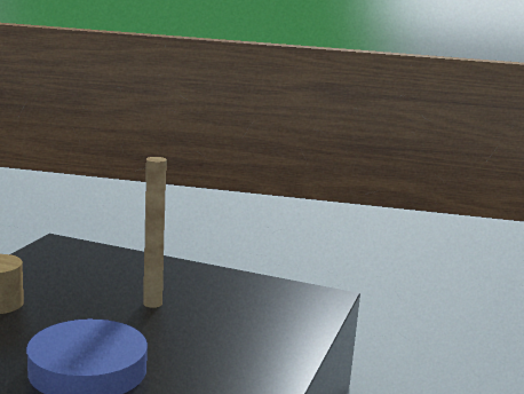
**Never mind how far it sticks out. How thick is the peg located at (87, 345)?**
40 millimeters

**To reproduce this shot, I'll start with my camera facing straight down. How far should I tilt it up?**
73°

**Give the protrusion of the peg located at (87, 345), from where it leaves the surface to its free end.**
9 millimeters

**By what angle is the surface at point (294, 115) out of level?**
90°

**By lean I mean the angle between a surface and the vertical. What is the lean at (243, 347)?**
90°

